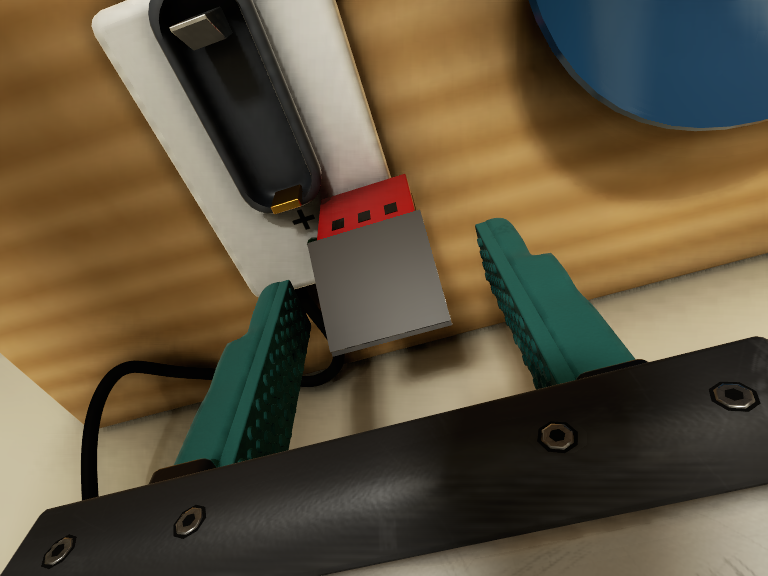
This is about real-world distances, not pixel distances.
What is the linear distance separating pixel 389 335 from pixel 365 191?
5.8 centimetres

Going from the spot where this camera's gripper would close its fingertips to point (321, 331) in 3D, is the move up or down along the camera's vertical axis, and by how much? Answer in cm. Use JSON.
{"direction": "down", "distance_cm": 2.4}

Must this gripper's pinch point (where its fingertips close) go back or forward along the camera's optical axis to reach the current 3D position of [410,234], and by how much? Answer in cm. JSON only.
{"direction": "back", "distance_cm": 2.0}

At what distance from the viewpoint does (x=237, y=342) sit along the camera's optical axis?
12.5 cm

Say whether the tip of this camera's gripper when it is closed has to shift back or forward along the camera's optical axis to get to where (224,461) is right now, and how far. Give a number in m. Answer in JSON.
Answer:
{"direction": "back", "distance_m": 0.063}

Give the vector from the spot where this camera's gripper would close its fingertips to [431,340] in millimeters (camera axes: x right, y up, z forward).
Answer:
(24, -32, 91)

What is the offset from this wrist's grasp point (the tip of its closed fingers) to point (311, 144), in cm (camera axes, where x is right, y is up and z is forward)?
(-2.6, 4.5, 0.2)

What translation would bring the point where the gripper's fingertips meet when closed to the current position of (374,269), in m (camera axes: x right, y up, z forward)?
(-0.004, 0.002, -0.020)

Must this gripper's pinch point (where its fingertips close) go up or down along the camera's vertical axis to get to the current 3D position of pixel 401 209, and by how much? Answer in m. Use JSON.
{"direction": "up", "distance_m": 0.021}

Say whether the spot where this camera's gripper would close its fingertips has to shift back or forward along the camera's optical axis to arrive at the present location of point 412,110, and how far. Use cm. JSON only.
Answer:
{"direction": "forward", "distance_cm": 1.9}

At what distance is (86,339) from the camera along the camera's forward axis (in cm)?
22.9

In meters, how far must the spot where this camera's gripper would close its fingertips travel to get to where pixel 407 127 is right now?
0.06

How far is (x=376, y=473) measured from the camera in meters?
0.06

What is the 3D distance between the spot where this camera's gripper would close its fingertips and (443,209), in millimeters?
59

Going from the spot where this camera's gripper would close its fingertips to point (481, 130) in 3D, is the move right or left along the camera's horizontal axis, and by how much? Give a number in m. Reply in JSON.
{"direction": "right", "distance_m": 0.036}

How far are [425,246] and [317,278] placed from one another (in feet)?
0.11

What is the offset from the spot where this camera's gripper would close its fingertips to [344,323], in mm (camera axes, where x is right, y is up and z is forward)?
(-13, -14, -21)

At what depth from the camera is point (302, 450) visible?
68mm

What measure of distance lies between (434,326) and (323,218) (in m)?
0.06

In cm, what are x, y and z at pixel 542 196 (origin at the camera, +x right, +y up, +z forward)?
(6.8, 3.9, 19.7)
